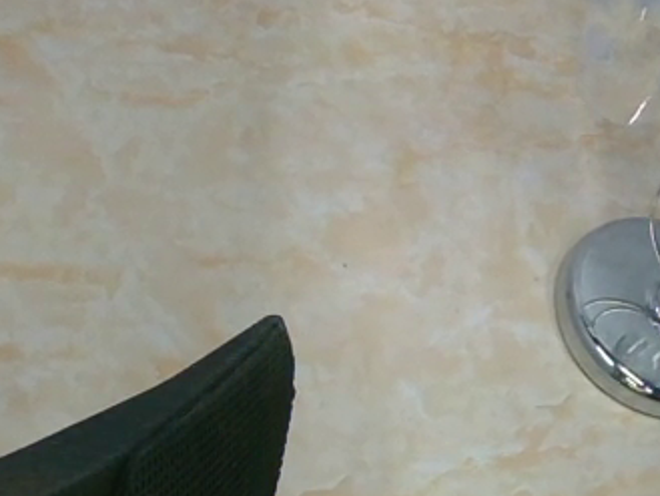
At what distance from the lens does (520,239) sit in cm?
59.3

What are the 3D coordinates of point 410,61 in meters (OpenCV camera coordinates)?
(0.064, -0.145, 0.672)

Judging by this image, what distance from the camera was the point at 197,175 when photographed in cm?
59.4

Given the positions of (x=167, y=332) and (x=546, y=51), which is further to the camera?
(x=546, y=51)

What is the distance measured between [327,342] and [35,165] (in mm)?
216

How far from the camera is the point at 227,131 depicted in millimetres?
617

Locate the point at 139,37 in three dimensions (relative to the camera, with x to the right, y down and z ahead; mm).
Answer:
(-132, -151, 653)

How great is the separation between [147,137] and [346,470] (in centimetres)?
26.0

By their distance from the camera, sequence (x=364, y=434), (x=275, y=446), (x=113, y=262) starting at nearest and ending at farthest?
(x=275, y=446) < (x=364, y=434) < (x=113, y=262)

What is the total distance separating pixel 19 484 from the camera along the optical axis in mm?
83

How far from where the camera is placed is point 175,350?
0.528m

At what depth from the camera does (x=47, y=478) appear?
8.4cm

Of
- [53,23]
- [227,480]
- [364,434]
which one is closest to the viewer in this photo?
[227,480]

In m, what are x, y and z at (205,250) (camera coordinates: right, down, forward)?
(-0.073, 0.001, 0.565)

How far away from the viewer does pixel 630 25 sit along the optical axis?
395 mm

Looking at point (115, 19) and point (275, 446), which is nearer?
point (275, 446)

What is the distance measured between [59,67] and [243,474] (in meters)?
0.557

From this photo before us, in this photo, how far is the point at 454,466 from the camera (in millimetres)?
503

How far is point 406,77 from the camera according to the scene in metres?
0.663

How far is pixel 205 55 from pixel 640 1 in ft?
1.162

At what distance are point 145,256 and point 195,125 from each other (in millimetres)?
107

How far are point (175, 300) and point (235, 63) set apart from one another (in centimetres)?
19.7
